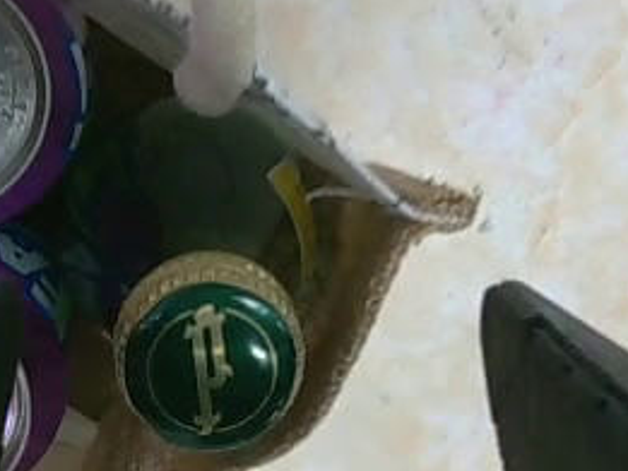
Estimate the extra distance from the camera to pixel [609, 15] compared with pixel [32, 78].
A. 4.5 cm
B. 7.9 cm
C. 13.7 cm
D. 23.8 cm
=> C.
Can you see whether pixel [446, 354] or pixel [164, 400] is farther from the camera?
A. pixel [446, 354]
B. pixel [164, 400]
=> A.
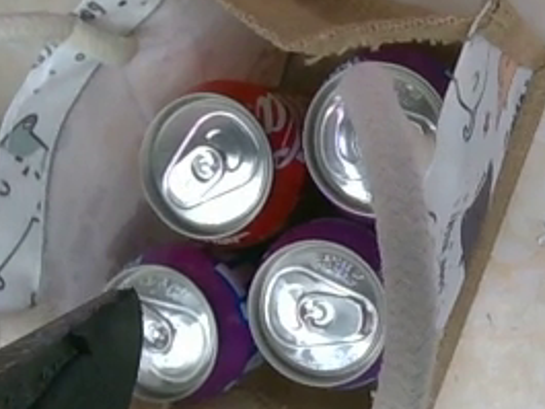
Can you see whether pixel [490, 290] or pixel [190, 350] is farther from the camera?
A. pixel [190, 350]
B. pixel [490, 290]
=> B.
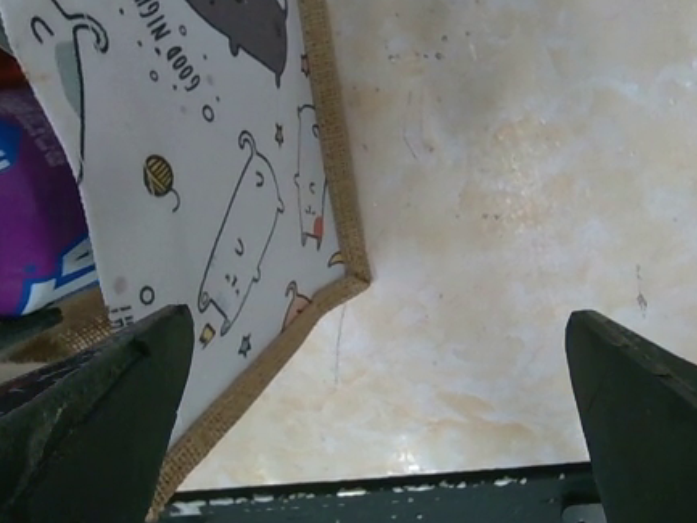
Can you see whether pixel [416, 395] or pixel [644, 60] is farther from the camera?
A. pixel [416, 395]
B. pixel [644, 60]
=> A.
